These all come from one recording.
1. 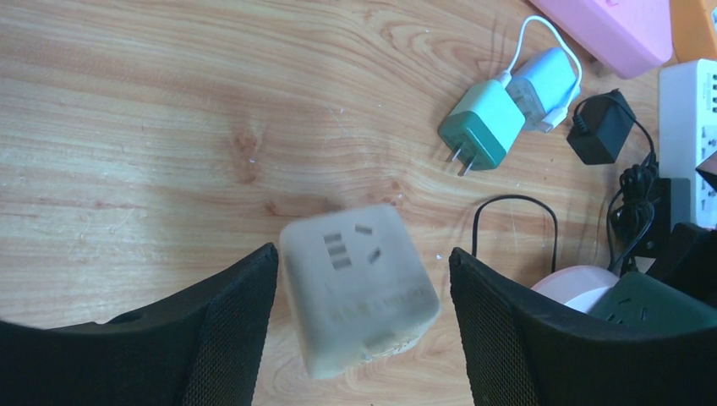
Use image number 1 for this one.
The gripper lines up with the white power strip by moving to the right.
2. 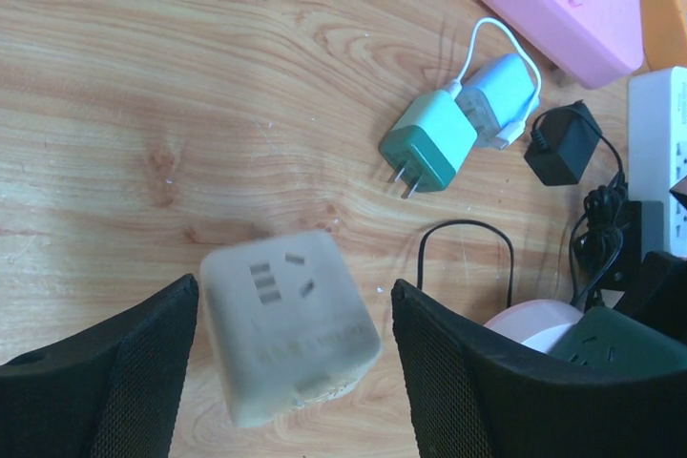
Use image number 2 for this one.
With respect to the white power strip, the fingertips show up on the left side of the frame.
